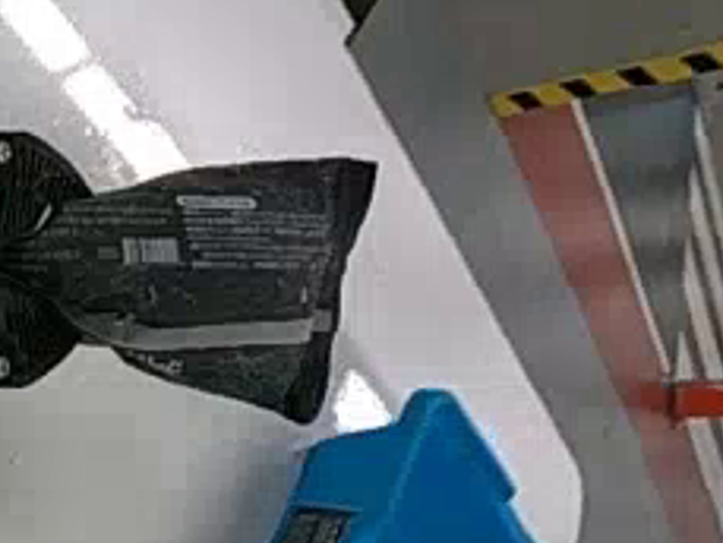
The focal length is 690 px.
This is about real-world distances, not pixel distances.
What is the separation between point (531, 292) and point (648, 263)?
1997mm

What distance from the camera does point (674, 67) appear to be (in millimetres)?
2220

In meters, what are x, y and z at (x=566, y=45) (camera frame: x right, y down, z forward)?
(0.664, -0.740, 2.280)

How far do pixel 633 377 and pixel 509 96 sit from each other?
211.3 cm

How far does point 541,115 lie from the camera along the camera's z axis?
9.898 ft

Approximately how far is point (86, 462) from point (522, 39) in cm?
231.9

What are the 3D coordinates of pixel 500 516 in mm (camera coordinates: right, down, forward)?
(78, 139, 398)

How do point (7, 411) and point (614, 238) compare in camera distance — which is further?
point (614, 238)

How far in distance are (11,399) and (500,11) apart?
2297 millimetres

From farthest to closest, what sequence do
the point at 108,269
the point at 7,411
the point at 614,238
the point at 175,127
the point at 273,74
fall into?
the point at 614,238
the point at 273,74
the point at 175,127
the point at 7,411
the point at 108,269

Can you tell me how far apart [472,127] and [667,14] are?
2.200 ft

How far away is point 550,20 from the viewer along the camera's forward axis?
223.5cm

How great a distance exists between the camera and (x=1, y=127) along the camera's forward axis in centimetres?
22.8

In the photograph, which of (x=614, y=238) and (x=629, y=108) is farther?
(x=629, y=108)

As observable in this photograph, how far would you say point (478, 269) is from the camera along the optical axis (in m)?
2.391

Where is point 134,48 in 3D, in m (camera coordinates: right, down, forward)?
(-0.096, -0.094, 0.280)

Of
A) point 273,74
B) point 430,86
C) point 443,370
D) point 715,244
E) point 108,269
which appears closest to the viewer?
point 108,269

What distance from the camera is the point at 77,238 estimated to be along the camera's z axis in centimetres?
13.8

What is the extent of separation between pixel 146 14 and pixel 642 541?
4.243m

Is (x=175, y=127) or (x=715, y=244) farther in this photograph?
(x=715, y=244)

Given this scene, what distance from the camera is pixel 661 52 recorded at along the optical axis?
2.195 metres

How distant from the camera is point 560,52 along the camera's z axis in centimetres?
230.3

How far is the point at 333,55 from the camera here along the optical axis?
40.7 cm
